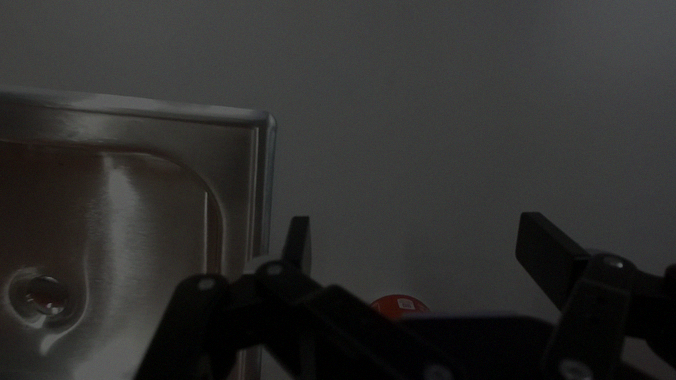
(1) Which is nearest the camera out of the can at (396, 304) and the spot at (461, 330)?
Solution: spot at (461, 330)
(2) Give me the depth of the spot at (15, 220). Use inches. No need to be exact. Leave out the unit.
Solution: 15
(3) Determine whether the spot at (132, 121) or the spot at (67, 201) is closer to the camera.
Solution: spot at (132, 121)
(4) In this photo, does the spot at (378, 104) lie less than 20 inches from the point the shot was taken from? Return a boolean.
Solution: true
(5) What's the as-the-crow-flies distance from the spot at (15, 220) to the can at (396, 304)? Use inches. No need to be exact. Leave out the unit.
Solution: 15
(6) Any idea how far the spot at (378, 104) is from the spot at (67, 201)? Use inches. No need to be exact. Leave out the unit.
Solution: 12
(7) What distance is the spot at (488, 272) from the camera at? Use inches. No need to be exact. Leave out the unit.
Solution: 11
